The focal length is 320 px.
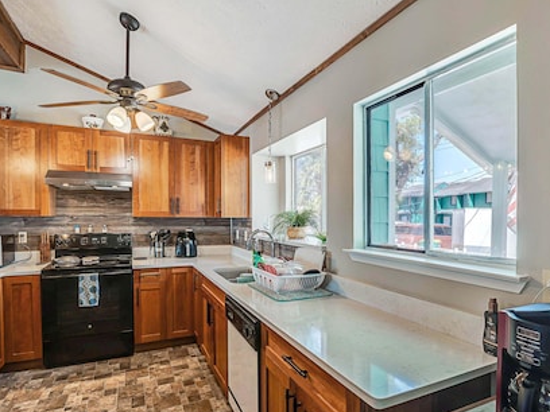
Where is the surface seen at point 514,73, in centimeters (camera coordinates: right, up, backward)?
(93, 51, -126)

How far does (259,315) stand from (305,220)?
4.09ft

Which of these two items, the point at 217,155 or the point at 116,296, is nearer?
the point at 116,296

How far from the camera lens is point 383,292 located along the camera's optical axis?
1.61 metres

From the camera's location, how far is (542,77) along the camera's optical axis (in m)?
1.03

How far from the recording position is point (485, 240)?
4.33ft

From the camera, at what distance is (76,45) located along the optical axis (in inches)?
122

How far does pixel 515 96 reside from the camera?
3.99ft

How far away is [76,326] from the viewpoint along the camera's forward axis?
113 inches

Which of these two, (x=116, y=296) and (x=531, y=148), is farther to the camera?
(x=116, y=296)

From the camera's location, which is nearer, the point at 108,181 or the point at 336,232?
the point at 336,232

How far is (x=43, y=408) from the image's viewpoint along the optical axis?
2.20 meters

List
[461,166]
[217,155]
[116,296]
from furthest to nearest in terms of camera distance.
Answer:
1. [217,155]
2. [116,296]
3. [461,166]

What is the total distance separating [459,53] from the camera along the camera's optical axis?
4.25 ft

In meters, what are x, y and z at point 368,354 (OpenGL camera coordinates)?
(0.33, -0.53, -1.10)

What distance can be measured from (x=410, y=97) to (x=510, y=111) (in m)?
0.51

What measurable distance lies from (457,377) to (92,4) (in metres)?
3.09

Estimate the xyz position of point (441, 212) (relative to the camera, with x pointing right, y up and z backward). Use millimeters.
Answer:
(798, -34, -1518)

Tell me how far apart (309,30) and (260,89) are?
865 millimetres

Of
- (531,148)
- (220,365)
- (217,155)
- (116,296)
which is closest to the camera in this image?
(531,148)

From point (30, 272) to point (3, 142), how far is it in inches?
49.7

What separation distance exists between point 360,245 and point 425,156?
59cm

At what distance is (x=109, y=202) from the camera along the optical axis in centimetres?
362
